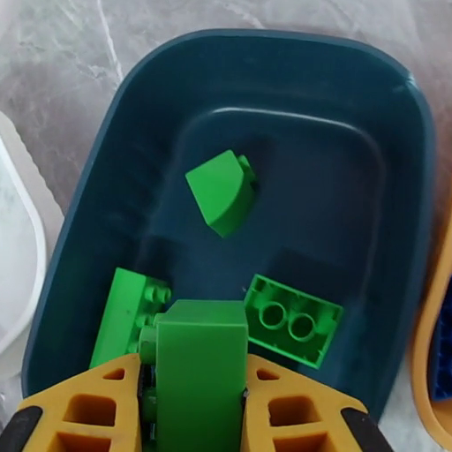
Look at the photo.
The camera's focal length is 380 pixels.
1. Imagine walking toward the camera from a point far beyond both objects along its line of sight. Which would you reach first, the green brick located at [202, 335] or the green lego located at [290, 322]?
the green lego
2. From the camera's view, which of right or left makes the statement 'the green lego located at [290, 322] lies to the ___ of the green brick located at [202, 335]' true?
right
3. If the camera were focused on the green brick located at [202, 335], would switching to the green lego located at [290, 322] mean focusing farther away?
yes
4. Shifting the green brick located at [202, 335] which way, left or right in the camera view, would widen the horizontal gap between it and the green lego located at [290, 322]?
left
